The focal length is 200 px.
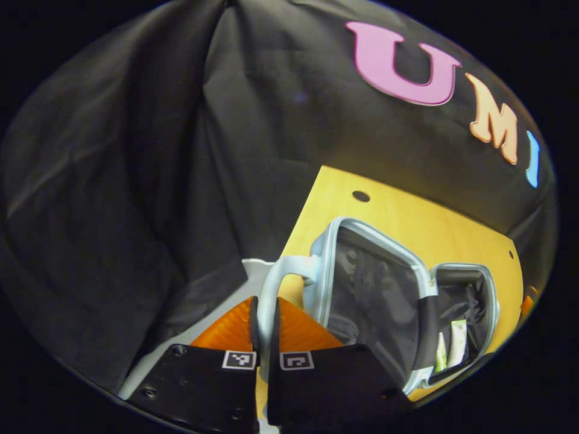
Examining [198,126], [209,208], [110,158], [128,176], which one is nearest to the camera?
[110,158]

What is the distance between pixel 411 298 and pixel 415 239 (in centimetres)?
22.1

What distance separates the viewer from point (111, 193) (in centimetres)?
27.2

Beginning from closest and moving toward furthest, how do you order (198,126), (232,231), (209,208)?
(198,126), (209,208), (232,231)

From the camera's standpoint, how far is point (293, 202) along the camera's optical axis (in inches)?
29.42

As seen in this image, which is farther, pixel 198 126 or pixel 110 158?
pixel 198 126

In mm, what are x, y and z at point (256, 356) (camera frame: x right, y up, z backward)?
(-12, -65, -59)

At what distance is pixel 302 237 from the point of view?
384 millimetres

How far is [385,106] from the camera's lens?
39.3 cm

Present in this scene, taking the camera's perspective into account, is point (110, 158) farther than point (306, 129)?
No

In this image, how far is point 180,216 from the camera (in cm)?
54.0

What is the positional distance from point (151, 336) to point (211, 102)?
1.045 metres

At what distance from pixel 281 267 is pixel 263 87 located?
1.805 feet

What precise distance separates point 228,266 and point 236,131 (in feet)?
2.197

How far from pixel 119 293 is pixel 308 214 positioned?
567mm

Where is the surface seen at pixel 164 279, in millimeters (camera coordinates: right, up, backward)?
(-418, -244, -520)

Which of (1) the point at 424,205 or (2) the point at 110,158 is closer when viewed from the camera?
(2) the point at 110,158

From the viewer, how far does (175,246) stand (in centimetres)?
55.5

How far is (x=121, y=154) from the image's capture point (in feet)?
0.881

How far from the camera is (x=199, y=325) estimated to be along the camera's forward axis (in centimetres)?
70.8

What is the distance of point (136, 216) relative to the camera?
365mm

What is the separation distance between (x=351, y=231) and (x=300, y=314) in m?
0.161

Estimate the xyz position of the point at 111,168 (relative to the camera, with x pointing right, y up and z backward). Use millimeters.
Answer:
(-358, 118, -256)
